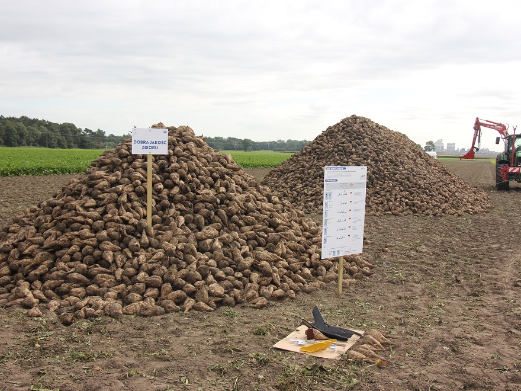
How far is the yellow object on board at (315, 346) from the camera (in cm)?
396.7
